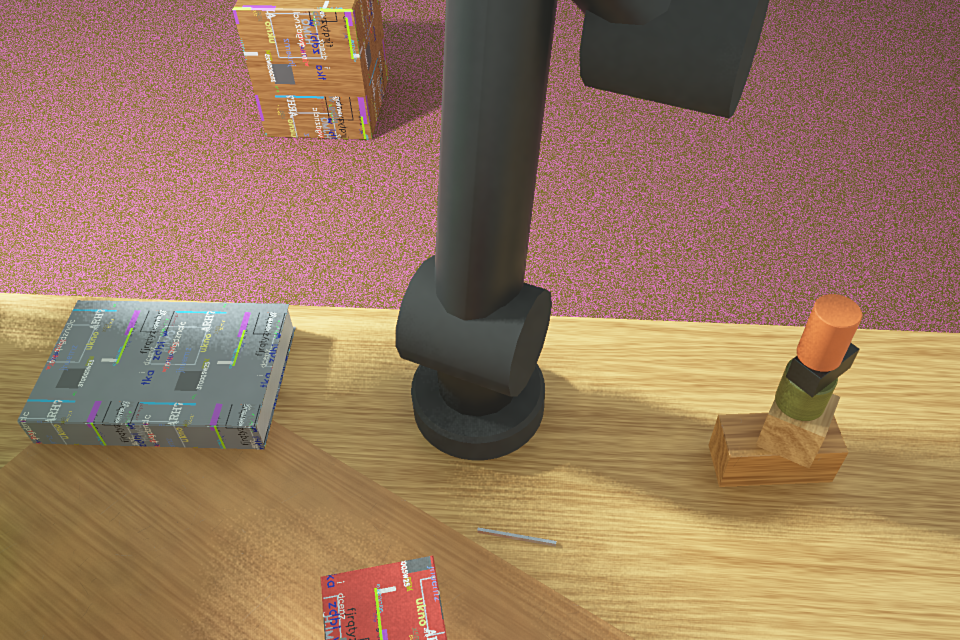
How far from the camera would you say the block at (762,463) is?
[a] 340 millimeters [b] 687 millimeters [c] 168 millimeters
[b] 687 millimeters
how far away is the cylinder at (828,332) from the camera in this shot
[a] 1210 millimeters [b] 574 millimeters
[b] 574 millimeters
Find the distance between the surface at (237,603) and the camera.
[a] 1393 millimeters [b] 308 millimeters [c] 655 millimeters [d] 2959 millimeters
[c] 655 millimeters
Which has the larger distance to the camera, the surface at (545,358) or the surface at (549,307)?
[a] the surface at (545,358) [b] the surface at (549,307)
[a] the surface at (545,358)
